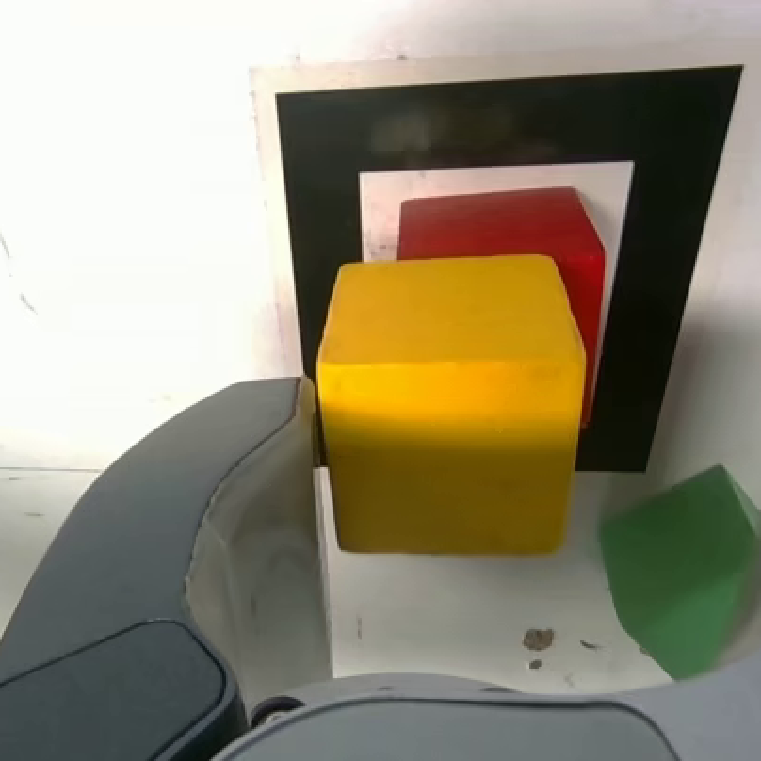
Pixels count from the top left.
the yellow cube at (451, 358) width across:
3.9 cm
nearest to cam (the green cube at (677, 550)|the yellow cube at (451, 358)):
The yellow cube
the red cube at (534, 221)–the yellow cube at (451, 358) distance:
6.2 cm
